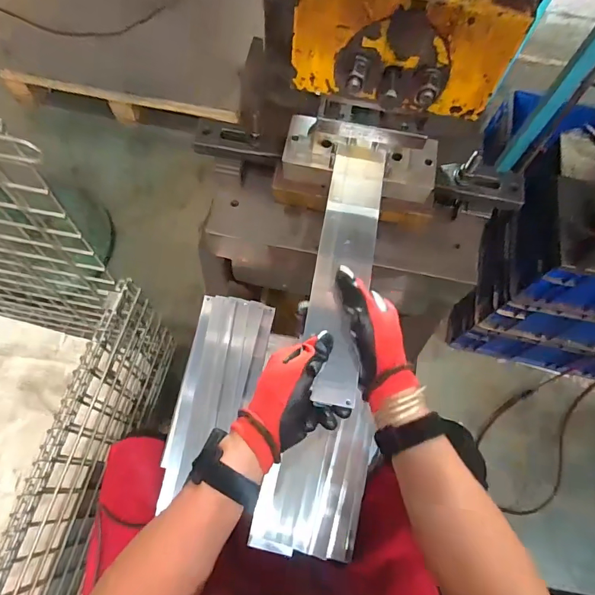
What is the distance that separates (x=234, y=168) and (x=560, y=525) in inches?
44.93

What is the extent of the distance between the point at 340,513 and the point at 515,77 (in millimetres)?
1413

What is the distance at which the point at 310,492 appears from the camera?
0.539 metres

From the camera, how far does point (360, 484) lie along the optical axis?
54.4 centimetres

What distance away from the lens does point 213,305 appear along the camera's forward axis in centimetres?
66.2

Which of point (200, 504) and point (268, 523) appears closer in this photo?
point (200, 504)

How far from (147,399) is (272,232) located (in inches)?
22.85

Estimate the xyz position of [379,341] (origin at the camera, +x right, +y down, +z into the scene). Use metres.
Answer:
(0.078, 0.044, 0.405)

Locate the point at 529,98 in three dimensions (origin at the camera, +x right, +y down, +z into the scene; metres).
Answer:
(0.587, -0.498, 1.145)

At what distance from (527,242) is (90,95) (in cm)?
133.7

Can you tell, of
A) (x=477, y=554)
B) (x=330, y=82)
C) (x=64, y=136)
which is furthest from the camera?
(x=64, y=136)

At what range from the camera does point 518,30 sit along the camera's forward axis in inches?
12.61

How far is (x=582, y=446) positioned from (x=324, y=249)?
1.071m

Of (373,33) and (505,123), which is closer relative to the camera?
(373,33)

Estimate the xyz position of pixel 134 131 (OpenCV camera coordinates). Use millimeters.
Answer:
(-532, -527, 1404)

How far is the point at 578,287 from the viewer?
0.877 meters

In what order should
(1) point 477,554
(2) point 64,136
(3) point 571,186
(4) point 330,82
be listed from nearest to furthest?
(1) point 477,554, (4) point 330,82, (3) point 571,186, (2) point 64,136

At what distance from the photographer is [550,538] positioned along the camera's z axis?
39.84 inches

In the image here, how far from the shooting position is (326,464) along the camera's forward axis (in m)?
0.550

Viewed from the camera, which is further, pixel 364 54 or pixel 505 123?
pixel 505 123

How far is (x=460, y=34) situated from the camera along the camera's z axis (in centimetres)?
33.3

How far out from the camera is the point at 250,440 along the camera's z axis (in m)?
0.360

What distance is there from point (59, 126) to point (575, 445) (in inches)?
70.08
